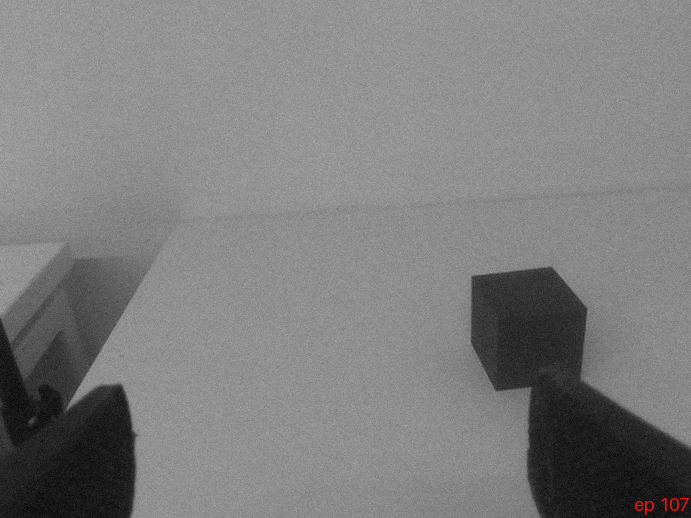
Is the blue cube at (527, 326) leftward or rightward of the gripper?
Relative to the gripper, the blue cube at (527, 326) is on the right.
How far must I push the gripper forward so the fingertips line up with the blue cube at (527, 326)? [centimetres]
The approach depth from the fingertips to the blue cube at (527, 326) is about 22.5 cm.
